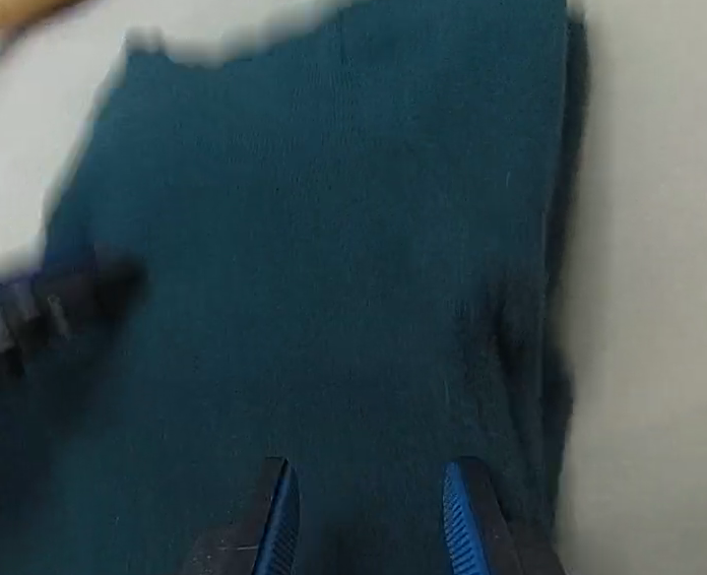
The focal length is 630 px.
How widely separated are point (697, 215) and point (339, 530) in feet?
0.380

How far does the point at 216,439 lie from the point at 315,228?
0.222 feet

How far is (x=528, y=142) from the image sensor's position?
6.41 inches

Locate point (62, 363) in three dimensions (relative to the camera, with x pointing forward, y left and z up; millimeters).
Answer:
(217, 110, -27)

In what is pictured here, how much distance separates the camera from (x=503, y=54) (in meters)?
0.183

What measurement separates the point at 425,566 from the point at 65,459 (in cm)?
13.3

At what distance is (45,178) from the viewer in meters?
0.344

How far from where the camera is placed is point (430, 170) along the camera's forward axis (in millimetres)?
174

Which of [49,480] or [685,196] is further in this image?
[49,480]

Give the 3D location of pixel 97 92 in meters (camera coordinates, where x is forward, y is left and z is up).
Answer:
(0.369, 0.166, 0.128)

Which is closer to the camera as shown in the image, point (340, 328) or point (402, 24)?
point (340, 328)

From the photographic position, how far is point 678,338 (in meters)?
0.125

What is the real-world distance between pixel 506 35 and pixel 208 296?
12.7 cm

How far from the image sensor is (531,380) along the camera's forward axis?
13.2cm

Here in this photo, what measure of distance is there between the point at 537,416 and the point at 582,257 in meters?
0.043

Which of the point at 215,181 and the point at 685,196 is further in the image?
the point at 215,181

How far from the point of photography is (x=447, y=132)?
0.178m

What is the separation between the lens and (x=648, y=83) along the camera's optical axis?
16.3 centimetres

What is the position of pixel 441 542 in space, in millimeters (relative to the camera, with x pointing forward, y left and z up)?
(127, -19, -55)

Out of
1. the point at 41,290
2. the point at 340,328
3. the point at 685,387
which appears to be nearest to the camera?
the point at 685,387

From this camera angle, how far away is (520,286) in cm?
14.3

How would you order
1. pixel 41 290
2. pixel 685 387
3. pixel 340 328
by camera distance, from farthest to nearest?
pixel 41 290 > pixel 340 328 > pixel 685 387

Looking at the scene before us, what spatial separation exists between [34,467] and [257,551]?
0.155 metres
